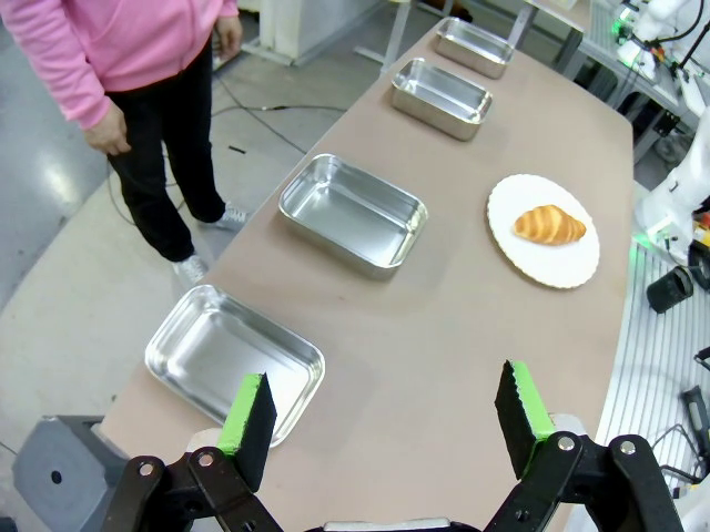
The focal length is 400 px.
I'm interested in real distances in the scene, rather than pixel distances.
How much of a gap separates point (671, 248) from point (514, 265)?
0.634 m

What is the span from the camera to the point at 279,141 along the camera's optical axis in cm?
182.6

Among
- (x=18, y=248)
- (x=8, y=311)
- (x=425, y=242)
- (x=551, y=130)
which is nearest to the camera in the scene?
(x=425, y=242)

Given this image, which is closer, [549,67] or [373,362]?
[373,362]

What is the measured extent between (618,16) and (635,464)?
2793 mm

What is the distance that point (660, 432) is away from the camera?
644 millimetres

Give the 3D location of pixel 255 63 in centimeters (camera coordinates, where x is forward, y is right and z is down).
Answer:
(206.7, -57.4, -120.4)

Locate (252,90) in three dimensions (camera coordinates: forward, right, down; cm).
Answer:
(196.3, -55.0, -97.4)

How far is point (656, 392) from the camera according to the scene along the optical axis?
0.690 m

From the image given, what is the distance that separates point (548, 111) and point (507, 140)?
0.201 metres

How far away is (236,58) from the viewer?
2079 mm

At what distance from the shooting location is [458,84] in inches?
28.67

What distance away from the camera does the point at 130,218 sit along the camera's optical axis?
1.568 m

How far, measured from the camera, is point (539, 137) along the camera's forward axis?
2.472ft

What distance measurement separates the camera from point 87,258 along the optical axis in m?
1.456

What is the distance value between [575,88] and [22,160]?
250.4cm

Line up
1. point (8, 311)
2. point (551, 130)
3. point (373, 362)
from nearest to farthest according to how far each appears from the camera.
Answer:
point (373, 362) < point (551, 130) < point (8, 311)

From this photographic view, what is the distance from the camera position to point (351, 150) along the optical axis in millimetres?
651

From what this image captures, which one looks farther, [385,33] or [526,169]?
[385,33]

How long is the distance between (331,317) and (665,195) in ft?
2.966

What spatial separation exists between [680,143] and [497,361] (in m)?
3.129

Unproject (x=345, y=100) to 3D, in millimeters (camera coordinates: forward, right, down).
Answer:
(2009, -50, -912)

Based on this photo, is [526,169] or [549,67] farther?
[549,67]
